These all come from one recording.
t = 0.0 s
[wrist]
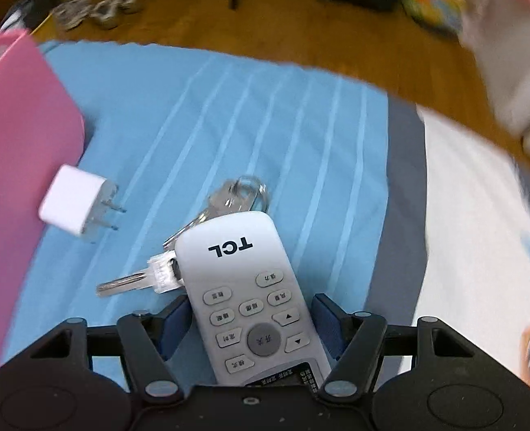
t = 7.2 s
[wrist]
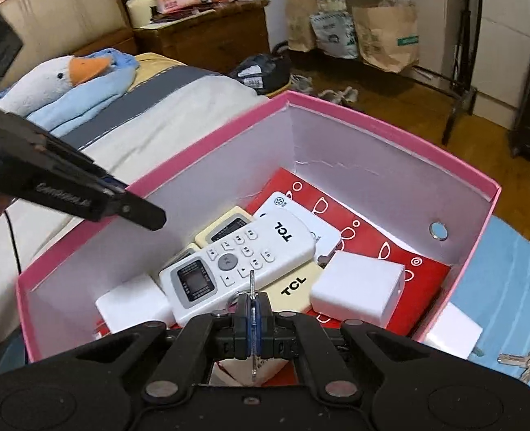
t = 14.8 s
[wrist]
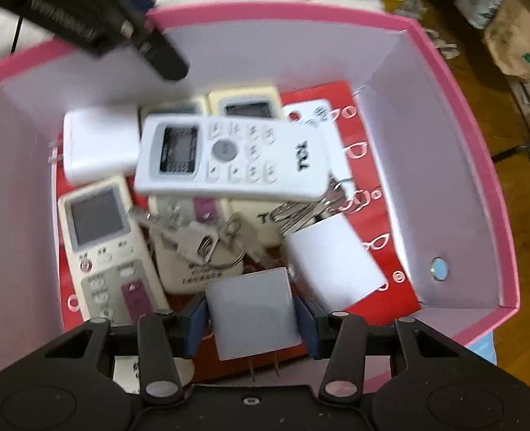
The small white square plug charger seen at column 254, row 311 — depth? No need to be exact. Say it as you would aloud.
Five inches.
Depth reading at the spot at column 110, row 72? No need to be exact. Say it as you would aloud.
Six inches.
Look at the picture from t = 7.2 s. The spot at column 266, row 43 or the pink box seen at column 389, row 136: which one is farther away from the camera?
The spot at column 266, row 43.
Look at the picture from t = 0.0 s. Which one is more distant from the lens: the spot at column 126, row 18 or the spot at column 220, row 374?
The spot at column 126, row 18.
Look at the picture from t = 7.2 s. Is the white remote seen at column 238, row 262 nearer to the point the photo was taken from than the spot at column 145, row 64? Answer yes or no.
Yes.
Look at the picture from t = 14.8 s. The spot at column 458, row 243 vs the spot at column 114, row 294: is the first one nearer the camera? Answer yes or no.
No.
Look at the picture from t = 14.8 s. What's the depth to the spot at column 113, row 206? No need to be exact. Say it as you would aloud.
Seven inches.
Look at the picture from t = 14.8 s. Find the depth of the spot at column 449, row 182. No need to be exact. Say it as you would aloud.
Seven inches.
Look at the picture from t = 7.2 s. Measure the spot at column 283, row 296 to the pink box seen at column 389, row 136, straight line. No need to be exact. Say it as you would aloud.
Six inches.
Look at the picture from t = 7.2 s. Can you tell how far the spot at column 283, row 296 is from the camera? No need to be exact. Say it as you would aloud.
Nine inches.
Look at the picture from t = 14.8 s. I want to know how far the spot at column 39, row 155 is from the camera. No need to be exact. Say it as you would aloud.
Six inches.
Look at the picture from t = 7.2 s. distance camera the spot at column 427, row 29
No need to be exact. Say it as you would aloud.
Forty-four inches.
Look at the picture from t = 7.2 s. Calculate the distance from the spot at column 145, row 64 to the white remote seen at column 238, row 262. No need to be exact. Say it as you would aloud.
Twenty-nine inches.
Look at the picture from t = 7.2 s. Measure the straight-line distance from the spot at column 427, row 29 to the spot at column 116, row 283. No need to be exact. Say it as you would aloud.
Sixty-four inches.
